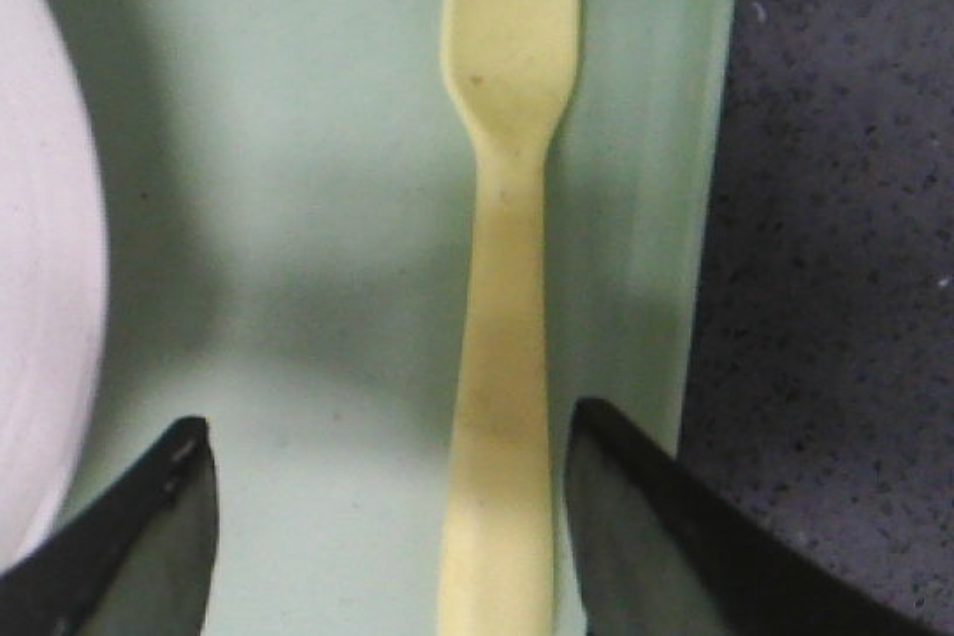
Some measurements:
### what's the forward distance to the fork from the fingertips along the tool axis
64mm forward.

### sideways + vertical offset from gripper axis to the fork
Shift it 19mm to the right and 56mm up.

